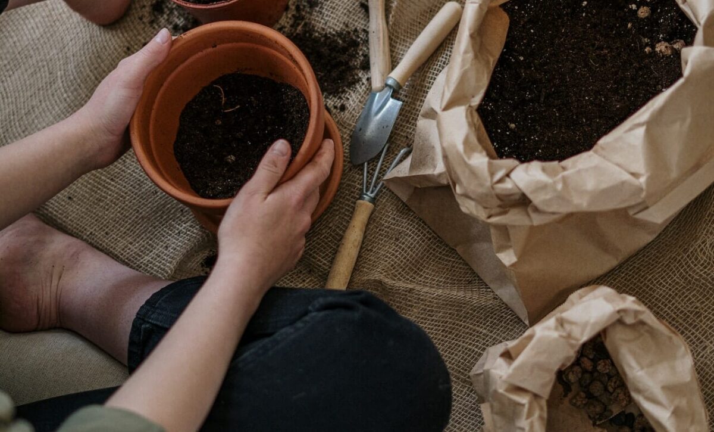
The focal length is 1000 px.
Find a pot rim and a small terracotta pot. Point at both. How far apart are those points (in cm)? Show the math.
Pot rim: at (199, 33), depth ≈ 102.9 cm
Small terracotta pot: at (197, 74), depth ≈ 107.0 cm
Offset across the image ≈ 3.8 cm
Depth offset = 107.0 - 102.9 = 4.1 cm
Straight-line distance = sqrt(offset across the image^2 + depth offset^2) = sqrt(3.8^2 + 4.1^2) = 5.6 cm
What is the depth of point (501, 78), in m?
1.050
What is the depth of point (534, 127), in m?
1.041
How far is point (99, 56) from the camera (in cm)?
118.7
